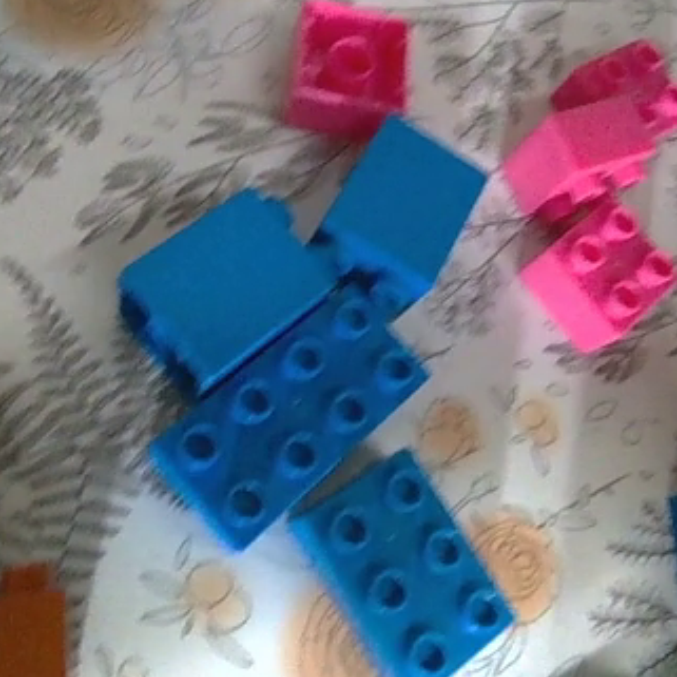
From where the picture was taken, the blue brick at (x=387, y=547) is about 7.4 inches away.
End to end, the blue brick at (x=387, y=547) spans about 1.9 inches.
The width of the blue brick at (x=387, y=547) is 1.2 inches.
